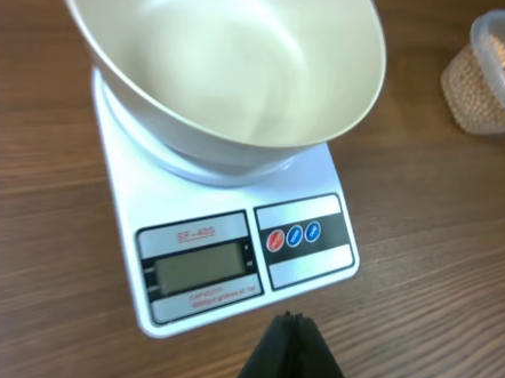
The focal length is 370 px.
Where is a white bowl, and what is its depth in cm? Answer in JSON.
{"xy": [245, 75], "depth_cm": 25.4}
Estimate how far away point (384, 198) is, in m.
0.318
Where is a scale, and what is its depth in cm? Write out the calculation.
Position in the image: (237, 236)
Edges: (116, 206), (330, 159)
Apparent span = √((330 - 116)² + (206 - 159)²) = 219 px
True span ≈ 14.8 cm
Distance from the camera = focal length · true span / apparent span = 370 · 14.8 / 219 = 25.0 cm
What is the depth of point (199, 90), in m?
0.237
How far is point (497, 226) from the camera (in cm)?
36.8
